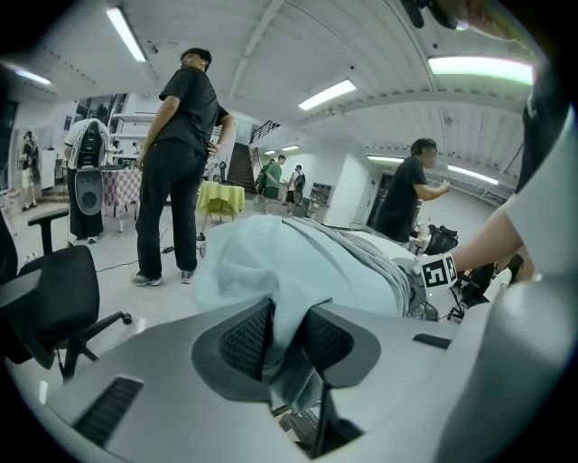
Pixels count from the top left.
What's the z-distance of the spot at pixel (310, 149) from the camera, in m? The spot at pixel (310, 149) sits about 4.815 m away.
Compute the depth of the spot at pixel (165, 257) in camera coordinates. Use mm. Around 1101 mm.
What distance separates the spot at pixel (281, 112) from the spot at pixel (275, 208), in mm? I get 2841 mm.
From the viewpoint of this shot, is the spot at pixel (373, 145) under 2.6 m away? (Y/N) N
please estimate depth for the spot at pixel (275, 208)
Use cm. Somewhere near 431.6 cm.
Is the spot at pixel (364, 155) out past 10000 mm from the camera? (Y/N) N
